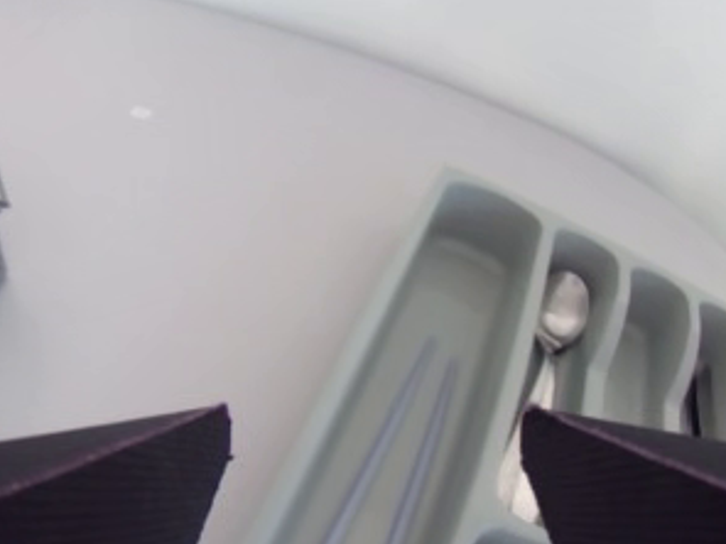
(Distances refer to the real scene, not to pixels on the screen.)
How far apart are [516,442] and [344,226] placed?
20.0 centimetres

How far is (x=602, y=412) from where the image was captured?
1.114 ft

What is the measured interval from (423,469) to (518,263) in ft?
0.567

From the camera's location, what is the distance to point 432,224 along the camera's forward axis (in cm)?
39.1

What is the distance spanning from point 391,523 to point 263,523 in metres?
0.079

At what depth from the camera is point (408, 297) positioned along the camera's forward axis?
373mm

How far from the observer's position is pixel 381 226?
424 mm

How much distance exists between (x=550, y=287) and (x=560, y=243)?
0.033m

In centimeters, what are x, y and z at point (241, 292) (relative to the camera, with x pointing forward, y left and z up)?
(34.8, 7.7, -1.3)

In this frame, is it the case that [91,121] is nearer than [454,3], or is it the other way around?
[91,121]

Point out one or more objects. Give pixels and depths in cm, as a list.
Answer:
- spoon (565,314): 37.2 cm

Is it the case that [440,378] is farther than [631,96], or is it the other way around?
[631,96]

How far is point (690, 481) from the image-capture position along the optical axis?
52 millimetres

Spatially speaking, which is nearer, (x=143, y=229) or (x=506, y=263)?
(x=143, y=229)

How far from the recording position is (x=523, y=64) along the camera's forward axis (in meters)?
0.608

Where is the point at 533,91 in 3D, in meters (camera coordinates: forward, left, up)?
(0.626, -0.204, 0.218)

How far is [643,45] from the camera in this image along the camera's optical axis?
1.783 feet

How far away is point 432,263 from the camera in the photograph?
403mm
